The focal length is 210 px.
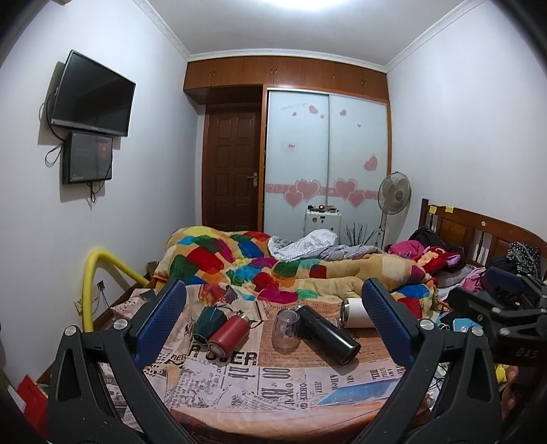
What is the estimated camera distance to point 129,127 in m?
1.235

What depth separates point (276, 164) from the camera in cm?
226.7

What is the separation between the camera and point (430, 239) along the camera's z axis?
1.193 m

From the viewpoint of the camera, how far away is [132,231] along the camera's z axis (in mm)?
1433

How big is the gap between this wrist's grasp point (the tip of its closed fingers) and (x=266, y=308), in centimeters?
63.6

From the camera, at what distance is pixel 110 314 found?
103.9 cm

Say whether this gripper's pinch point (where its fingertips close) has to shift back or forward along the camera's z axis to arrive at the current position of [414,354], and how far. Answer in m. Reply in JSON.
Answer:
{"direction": "back", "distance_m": 0.075}

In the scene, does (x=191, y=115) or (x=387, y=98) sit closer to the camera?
(x=387, y=98)

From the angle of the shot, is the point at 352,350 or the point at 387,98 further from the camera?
the point at 387,98

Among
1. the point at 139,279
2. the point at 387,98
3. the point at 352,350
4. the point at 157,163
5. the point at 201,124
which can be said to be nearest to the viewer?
the point at 352,350

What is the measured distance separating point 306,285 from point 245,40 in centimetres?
242.7

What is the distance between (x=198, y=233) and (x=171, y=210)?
4.366 feet

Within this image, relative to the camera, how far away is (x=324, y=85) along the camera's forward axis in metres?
2.011

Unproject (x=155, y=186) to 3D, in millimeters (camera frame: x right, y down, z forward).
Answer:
(-1157, -330, 1807)

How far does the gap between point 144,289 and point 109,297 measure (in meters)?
0.721

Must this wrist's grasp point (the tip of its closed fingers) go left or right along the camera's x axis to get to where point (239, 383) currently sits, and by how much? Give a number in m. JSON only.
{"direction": "left", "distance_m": 0.070}

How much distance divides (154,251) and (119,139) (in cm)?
112.5

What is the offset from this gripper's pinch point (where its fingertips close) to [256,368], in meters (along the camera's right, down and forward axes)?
(-0.037, 0.285, 0.240)

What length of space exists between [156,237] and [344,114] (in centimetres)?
242.6

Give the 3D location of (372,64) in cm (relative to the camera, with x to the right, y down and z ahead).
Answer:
(122.6, -194.5, 187.7)

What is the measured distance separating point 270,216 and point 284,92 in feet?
4.806

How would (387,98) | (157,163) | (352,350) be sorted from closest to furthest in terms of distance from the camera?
(352,350) → (157,163) → (387,98)

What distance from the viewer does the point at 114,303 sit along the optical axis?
1.126 m

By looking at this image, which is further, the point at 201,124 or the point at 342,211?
the point at 201,124

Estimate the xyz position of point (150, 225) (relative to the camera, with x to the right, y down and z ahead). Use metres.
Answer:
(-1.168, 0.049, 1.753)

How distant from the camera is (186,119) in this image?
231.5 cm

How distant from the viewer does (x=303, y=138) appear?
2195mm
